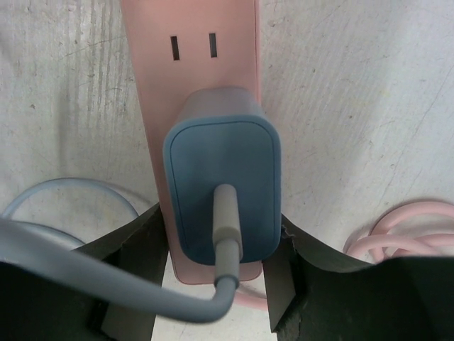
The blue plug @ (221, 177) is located 7.2 cm from the end effector's fingertips.
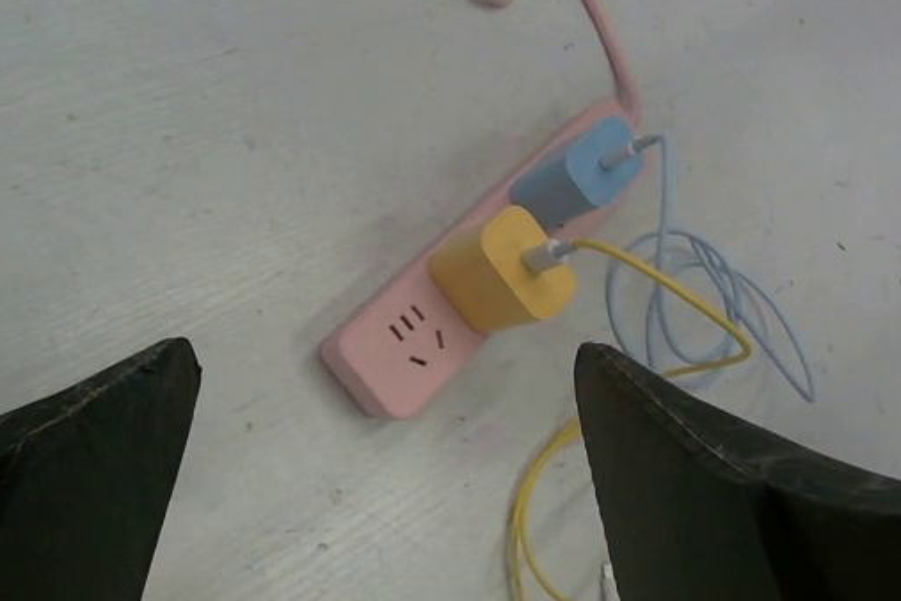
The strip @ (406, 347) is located 13.1 cm from the end effector's fingertips.
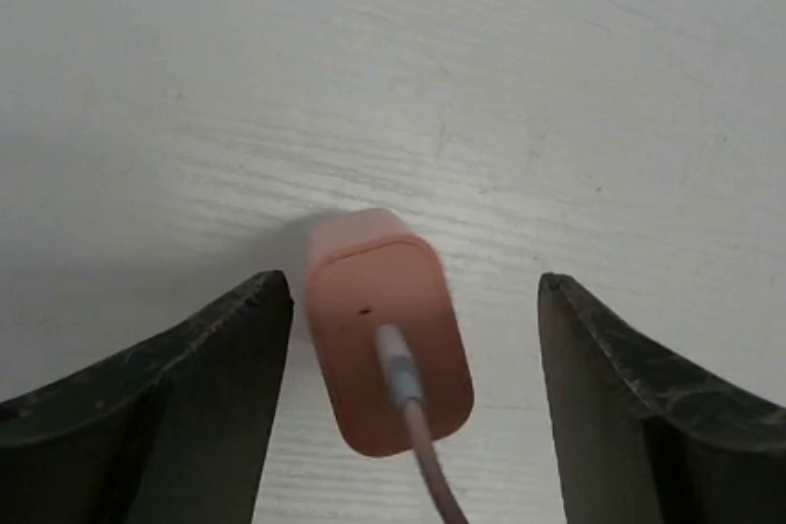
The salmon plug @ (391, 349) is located 2.1 cm from the end effector's fingertips.
